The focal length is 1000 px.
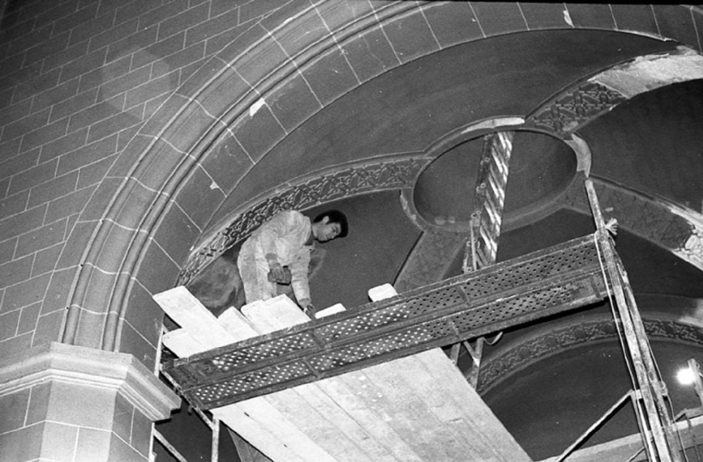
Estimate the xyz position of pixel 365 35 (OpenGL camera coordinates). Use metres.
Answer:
(0.09, 1.31, -6.70)

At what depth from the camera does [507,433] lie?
20.1ft

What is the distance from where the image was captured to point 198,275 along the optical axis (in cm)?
809

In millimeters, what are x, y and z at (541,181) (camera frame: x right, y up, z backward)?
(1763, 460, -9250)

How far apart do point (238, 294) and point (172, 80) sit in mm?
2225

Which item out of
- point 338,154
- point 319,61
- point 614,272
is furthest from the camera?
point 338,154

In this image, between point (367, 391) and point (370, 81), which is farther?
point (370, 81)

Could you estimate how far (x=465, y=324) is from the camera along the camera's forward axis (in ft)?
18.7

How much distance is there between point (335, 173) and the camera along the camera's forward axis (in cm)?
837

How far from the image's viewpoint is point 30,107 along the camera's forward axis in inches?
294

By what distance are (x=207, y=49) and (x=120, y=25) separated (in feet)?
3.43

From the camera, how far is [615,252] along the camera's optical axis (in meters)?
5.71

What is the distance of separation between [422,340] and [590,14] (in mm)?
2439

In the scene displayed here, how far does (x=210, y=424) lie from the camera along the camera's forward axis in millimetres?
6297

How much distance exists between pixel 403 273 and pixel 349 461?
3196 millimetres

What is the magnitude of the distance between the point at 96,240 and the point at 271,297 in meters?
1.30

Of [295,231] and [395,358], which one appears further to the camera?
[295,231]

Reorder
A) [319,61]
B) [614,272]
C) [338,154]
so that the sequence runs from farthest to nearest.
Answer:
1. [338,154]
2. [319,61]
3. [614,272]

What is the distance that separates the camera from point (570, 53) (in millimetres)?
7707

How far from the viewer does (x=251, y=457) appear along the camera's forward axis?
7.08m

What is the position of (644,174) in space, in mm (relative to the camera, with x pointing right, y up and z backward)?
(2598, 497, -8844)

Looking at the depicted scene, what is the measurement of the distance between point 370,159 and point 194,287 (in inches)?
72.0

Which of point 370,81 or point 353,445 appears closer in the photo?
point 353,445
